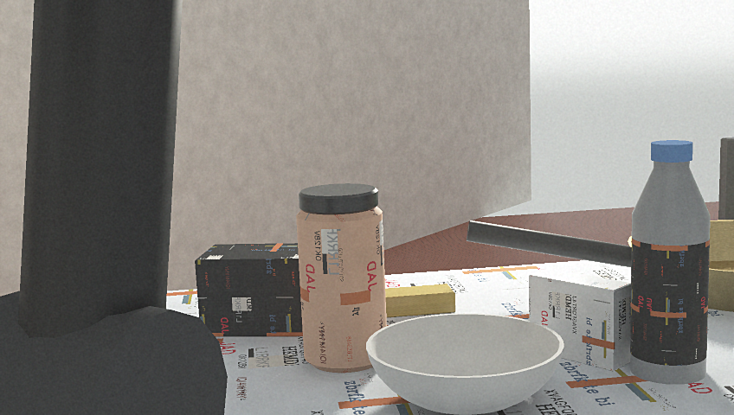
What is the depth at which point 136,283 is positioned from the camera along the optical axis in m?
0.458

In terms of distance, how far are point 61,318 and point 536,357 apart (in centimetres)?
39.0

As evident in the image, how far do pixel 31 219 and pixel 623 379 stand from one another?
468 mm

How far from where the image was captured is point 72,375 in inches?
16.86

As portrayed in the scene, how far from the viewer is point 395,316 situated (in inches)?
35.70

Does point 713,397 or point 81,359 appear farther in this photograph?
point 713,397

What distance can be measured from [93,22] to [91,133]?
0.053 m

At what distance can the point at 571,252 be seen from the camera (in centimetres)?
96.0

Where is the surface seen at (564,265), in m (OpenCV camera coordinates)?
(0.227, 0.067, 1.075)

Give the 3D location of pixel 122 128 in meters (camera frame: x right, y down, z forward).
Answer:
(-0.117, -0.038, 0.449)

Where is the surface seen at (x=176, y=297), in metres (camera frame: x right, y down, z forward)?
(-0.205, 0.097, 1.009)

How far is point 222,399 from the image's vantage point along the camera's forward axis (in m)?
0.493

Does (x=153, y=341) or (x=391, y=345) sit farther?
(x=391, y=345)

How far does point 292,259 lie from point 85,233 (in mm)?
409

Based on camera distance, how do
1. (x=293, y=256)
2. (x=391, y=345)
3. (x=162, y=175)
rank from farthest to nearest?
(x=293, y=256)
(x=391, y=345)
(x=162, y=175)

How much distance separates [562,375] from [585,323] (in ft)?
0.155

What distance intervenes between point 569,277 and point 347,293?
185mm

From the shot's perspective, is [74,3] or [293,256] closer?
[74,3]

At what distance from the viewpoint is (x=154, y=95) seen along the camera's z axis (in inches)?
18.08

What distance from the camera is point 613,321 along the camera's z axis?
0.734 meters

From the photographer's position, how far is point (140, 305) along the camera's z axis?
18.13 inches

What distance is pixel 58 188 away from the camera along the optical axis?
44.6 centimetres

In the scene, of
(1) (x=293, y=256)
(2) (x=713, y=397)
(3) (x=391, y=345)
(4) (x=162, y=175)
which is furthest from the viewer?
(1) (x=293, y=256)
